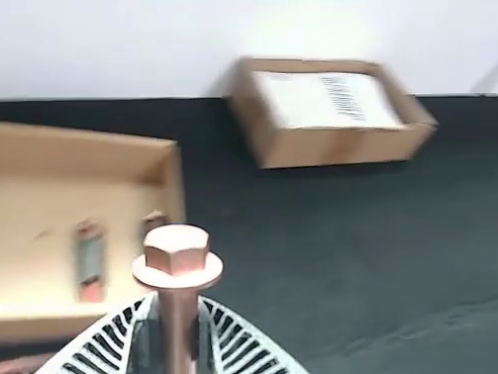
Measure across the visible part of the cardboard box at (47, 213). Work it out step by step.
Real size ≈ 14.4 cm
Endpoints: (35, 341), (56, 128)
Size in the image = sqrt((56 - 35)^2 + (341 - 128)^2) = 214 px
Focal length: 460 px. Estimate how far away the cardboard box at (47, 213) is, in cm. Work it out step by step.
Depth = focal length * real size / size in the image = 460 * 14.4 / 214 = 31.0 cm
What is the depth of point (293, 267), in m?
0.37
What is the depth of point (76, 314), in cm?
26.0
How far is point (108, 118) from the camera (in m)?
0.42
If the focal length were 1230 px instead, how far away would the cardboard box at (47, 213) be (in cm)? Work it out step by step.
Depth = focal length * real size / size in the image = 1230 * 14.4 / 214 = 82.8 cm
